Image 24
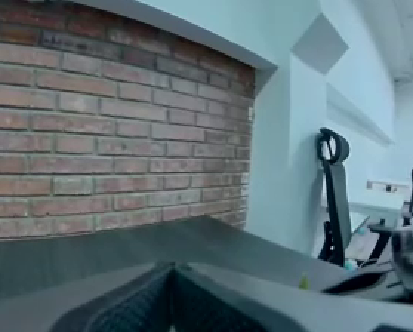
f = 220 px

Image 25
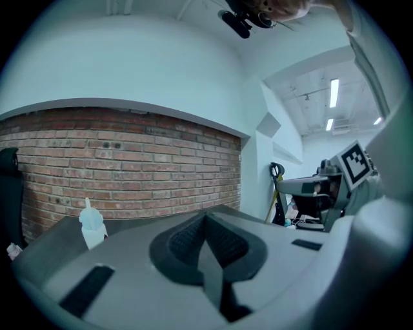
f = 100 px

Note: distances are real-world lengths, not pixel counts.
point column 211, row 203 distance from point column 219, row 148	47.9 cm
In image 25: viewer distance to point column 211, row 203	78.0 cm
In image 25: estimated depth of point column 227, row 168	89.3 cm
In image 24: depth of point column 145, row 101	68.1 cm
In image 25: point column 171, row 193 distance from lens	61.3 cm
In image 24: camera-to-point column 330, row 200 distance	85.1 cm
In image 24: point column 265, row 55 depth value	86.8 cm
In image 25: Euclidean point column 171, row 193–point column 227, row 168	53.1 cm
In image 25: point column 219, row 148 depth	85.2 cm
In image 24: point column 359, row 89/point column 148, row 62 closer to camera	point column 148, row 62
